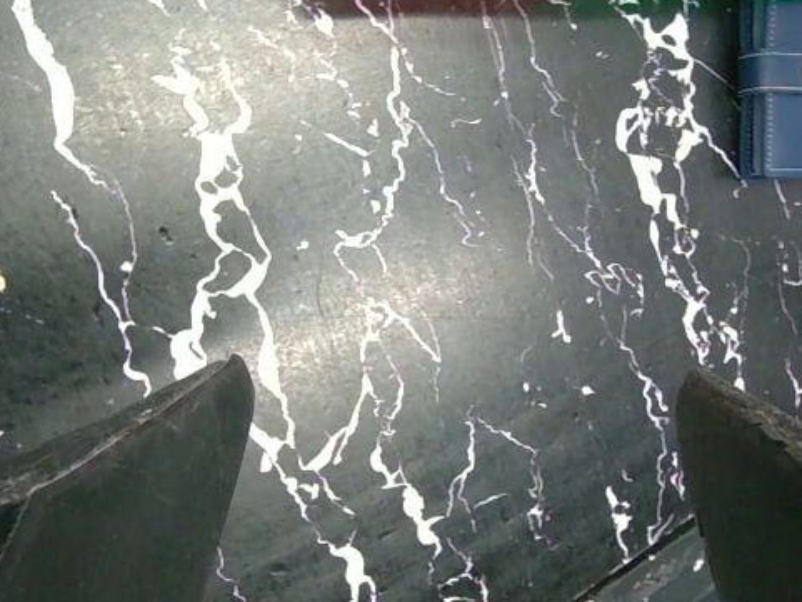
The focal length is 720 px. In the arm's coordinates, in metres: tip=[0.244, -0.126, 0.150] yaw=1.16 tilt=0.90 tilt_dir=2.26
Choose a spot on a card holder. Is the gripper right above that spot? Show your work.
Card holder: at (797, 32)
Going straight down, the gripper lands at: (279, 304)
Error right in the picture ≈ 0.254 m
Error up in the picture ≈ 0.125 m
Picture right, in the arm's axes = (cos(yaw), sin(yaw)) = (cos(1.16), sin(1.16)) = (0.399, 0.917)
Picture up, in the arm's axes = (-sin(yaw), cos(yaw)) = (-0.917, 0.399)
Move = error right · picture right + error up · picture up = 0.254 · (0.399, 0.917) + 0.125 · (-0.917, 0.399) = (-0.013, 0.283) m
Goal = tip + move = (0.244, -0.126) + (-0.013, 0.283) = (0.231, 0.157) m
Length of the move = √((-0.013)² + 0.283²) = 0.283 m
Lined up (within 0.02 m)? 0.283 ≥ 0.02, so no
